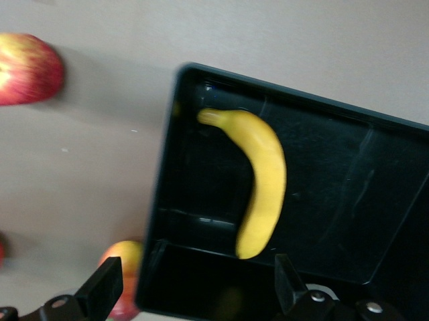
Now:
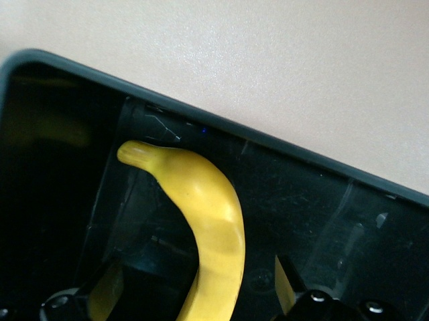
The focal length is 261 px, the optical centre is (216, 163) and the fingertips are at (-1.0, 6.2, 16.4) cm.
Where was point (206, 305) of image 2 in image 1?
[261, 207]
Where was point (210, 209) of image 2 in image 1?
[262, 144]
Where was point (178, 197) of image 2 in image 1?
[241, 140]
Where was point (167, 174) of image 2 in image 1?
[233, 125]
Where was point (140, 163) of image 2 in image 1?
[214, 122]
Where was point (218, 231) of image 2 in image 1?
[268, 157]
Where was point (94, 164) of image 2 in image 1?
[182, 127]
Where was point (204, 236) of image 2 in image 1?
[259, 161]
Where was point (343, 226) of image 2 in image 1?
[348, 153]
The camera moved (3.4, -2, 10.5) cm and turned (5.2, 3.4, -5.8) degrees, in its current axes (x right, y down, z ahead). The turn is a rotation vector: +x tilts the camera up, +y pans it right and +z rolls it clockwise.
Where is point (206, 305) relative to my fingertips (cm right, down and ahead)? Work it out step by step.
Same point in image 1: (261, 207)
Lens distortion: small
With the camera's turn undone = (261, 207) rotated by (-5.2, -3.4, 5.8) degrees = (240, 235)
Shift in y = 235 - 305 = -70 px
Pixels from centre = 235 - 163 = 72 px
Depth = (focal length × move down - pixels from centre × move ahead) / shift = (261 × (-2) - 72 × 10.5) / (-70) = (-522 - 756) / (-70) = -1278 / (-70) = 18.3 cm
Right of the camera = (x - centre x) × depth / focal length = (206 - 216) × 18.3 / 261 = -0.7 cm
Down from the camera = (y - centre y) × depth / focal length = (305 - 163) × 18.3 / 261 = 10.0 cm
From the fingertips = (right, down, depth) - fingertips = (-0.7, 10.0, 18.3) - (-1.0, 6.2, 16.4) = (0.3, 3.8, 1.9) cm
Between the fingers? no
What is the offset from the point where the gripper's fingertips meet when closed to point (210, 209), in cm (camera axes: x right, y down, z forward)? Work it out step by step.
Same point in image 1: (262, 144)
Lens distortion: small
With the camera's turn undone = (262, 144) rotated by (-5.2, -3.4, 5.8) degrees = (247, 172)
Shift in x = 247 - 210 = 37 px
Pixels from centre = 247 - 216 = 31 px
Depth = (focal length × move right - pixels from centre × move ahead) / shift = (261 × 3.4 - 31 × 10.5) / 37 = (887.4 - 325.5) / 37 = 561.9 / 37 = 15.2 cm
Right of the camera = (x - centre x) × depth / focal length = (210 - 216) × 15.2 / 261 = -0.3 cm
Down from the camera = (y - centre y) × depth / focal length = (209 - 163) × 15.2 / 261 = 2.7 cm
From the fingertips = (right, down, depth) - fingertips = (-0.3, 2.7, 15.2) - (-1.0, 6.2, 16.4) = (0.7, -3.5, -1.2) cm
Between the fingers? no
